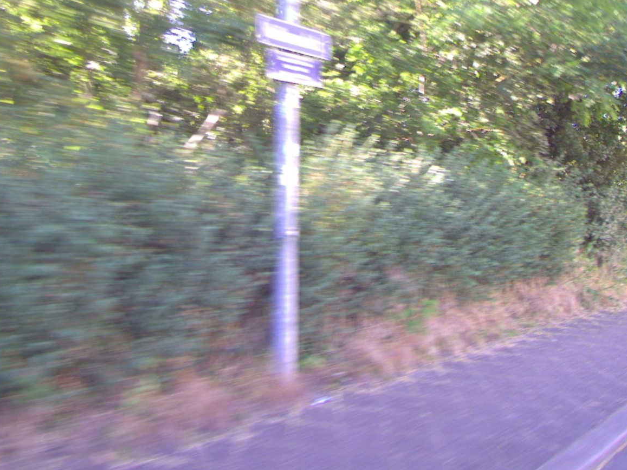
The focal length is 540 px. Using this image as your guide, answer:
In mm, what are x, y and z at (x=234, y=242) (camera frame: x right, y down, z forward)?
(-593, 53, 4000)

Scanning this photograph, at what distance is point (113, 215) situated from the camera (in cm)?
321

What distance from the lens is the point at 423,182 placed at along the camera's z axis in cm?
537

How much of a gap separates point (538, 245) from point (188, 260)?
15.9 feet

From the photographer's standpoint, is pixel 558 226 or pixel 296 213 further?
pixel 558 226

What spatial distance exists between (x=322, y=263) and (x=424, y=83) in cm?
402

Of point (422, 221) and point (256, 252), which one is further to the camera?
point (422, 221)

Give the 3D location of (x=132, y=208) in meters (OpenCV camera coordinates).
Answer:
(-1.19, -0.16, 3.44)

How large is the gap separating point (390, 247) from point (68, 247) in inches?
121

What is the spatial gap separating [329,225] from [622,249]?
732cm

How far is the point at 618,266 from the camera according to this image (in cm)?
965

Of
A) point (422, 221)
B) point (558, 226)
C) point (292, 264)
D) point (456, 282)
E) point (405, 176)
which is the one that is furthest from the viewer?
point (558, 226)

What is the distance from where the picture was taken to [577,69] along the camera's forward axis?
5467mm

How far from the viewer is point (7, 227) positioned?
2.80m

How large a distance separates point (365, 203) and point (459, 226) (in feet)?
4.52

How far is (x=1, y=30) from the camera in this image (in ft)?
9.93

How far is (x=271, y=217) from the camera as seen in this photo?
12.8 feet

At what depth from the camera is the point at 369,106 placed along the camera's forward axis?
23.9 feet

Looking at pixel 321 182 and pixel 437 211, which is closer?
pixel 321 182

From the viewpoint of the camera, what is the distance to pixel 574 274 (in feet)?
27.5

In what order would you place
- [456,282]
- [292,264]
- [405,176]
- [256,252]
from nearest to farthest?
1. [256,252]
2. [292,264]
3. [405,176]
4. [456,282]

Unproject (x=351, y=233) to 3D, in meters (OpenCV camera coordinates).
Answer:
(0.34, -0.02, 4.95)

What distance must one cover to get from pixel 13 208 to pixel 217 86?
3.84 metres
